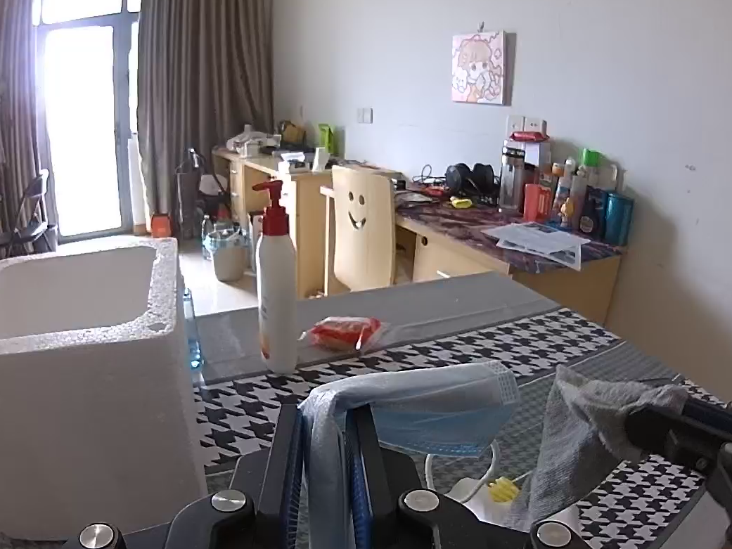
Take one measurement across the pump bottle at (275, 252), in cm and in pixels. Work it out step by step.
Physical span ≈ 19.7 cm
Edge pixels: (272, 180), (280, 372)
Span in pixels = sqrt((280 - 272)^2 + (372 - 180)^2) = 192 px
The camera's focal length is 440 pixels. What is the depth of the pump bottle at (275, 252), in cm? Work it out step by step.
Distance from the camera = focal length * physical span / span in pixels = 440 * 19.7 / 192 = 45.1 cm
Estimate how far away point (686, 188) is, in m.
0.834
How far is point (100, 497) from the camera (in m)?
0.230
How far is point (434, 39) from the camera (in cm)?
161.2
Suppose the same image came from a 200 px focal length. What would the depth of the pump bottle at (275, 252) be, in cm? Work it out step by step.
Distance from the camera = focal length * physical span / span in pixels = 200 * 19.7 / 192 = 20.5 cm
